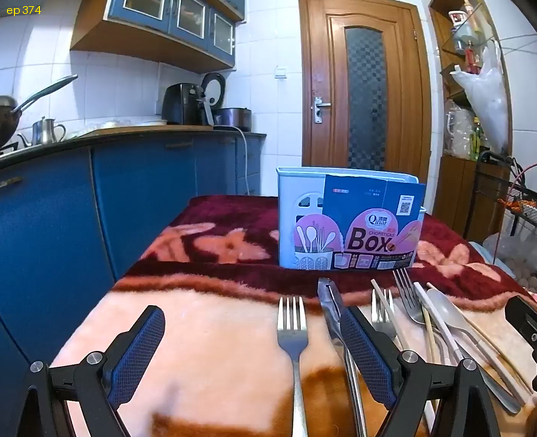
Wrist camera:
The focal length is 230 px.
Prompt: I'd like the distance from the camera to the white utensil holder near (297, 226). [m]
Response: Judging by eye, the white utensil holder near (297, 226) is 0.246 meters from the camera.

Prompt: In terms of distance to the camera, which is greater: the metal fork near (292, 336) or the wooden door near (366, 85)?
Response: Out of the metal fork near (292, 336) and the wooden door near (366, 85), the one further from the camera is the wooden door.

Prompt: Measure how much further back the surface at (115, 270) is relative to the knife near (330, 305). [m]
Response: The additional distance from the camera to the surface at (115, 270), beyond the knife near (330, 305), is 0.386 meters.

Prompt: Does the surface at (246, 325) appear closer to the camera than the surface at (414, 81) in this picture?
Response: yes

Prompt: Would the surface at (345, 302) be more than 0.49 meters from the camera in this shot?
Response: no

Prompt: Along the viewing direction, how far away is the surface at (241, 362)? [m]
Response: Along the camera's viewing axis, the surface at (241, 362) is 0.137 meters out.

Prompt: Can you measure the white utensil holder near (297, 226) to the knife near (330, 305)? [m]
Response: From the white utensil holder near (297, 226) to the knife near (330, 305) it is 0.090 meters.

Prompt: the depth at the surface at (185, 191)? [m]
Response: The distance from the camera to the surface at (185, 191) comes out to 0.879 meters.

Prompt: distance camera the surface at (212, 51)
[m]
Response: From the viewpoint of this photo, the surface at (212, 51) is 1.157 meters away.

